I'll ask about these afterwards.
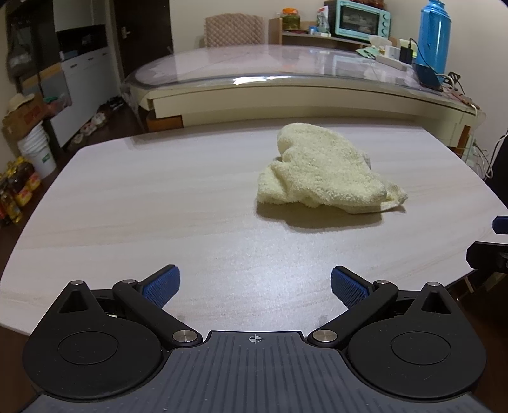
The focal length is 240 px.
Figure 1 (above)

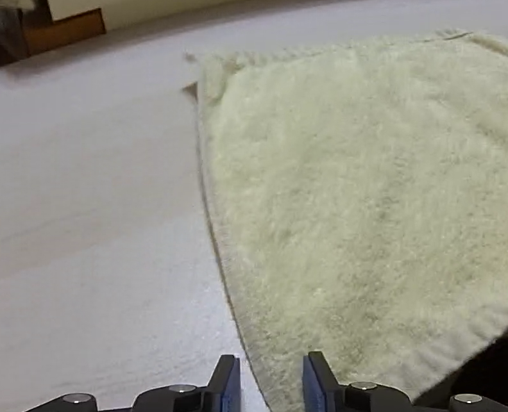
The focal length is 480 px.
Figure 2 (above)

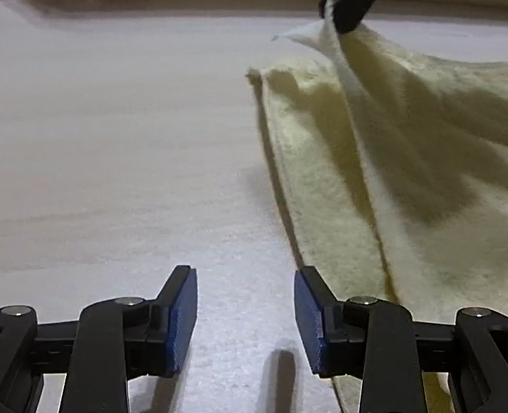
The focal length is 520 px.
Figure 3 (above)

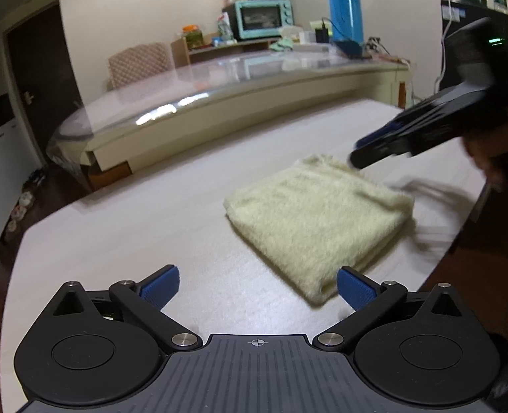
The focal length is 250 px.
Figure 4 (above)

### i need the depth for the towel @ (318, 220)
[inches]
8.3

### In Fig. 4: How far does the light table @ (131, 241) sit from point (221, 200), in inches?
4.5

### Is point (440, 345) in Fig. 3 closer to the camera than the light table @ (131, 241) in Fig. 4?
Yes

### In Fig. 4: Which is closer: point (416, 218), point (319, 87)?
point (416, 218)

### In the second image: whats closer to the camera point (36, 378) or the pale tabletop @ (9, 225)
point (36, 378)

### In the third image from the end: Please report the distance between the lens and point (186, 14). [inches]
17.4

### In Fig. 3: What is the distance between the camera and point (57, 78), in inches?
11.2

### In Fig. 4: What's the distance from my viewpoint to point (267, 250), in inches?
8.0

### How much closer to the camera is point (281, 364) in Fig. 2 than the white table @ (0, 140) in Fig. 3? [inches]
3.0

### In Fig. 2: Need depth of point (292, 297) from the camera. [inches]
7.4

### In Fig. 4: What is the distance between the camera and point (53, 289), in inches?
7.9

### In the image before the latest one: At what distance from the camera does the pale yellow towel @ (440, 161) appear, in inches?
9.9

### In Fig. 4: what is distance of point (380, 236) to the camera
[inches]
7.3

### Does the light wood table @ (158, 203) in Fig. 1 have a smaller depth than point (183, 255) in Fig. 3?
No

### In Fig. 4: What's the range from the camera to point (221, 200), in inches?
11.3

